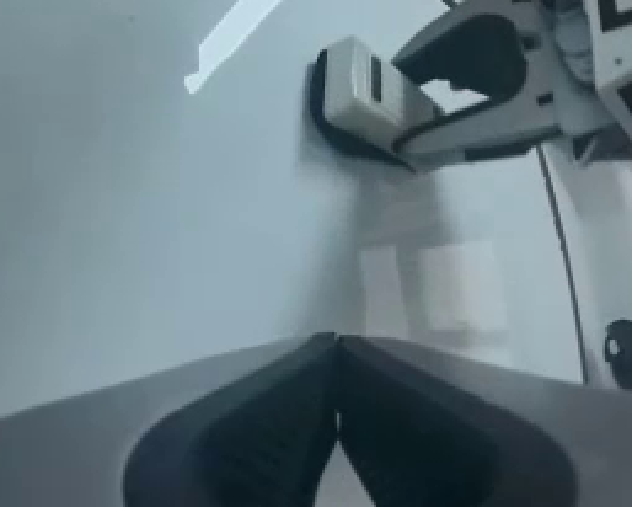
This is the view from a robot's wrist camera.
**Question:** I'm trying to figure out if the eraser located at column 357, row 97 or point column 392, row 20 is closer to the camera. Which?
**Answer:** I'd say the eraser located at column 357, row 97.

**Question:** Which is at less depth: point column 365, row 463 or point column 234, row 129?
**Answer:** Point column 365, row 463 is nearer the lens.

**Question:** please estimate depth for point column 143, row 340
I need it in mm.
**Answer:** That's 143 mm.

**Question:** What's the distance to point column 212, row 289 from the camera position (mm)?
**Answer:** The depth is 163 mm.

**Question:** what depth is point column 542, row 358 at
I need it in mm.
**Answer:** Around 384 mm.

